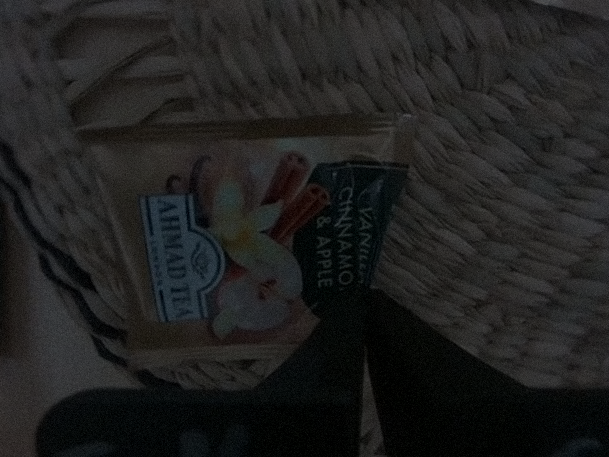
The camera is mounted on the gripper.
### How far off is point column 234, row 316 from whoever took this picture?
Roughly 105 mm

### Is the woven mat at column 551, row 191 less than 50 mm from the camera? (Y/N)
N

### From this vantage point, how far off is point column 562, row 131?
Roughly 96 mm

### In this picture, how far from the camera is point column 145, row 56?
Roughly 107 mm

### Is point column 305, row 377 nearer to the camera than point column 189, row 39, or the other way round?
Point column 305, row 377

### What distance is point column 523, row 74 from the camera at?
Roughly 95 mm

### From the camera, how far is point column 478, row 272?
Roughly 104 mm

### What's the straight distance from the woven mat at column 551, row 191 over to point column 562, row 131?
Roughly 14 mm

